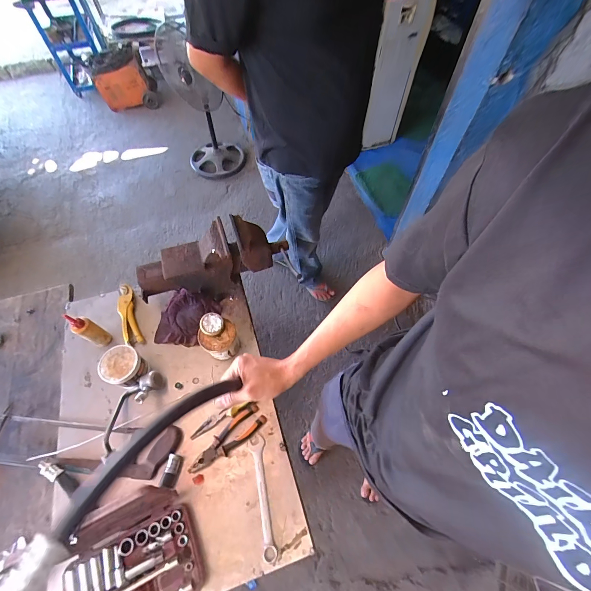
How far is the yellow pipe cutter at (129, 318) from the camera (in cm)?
86.6
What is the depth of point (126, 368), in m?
0.71
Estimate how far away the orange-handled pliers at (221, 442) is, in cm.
69.5
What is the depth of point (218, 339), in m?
0.73
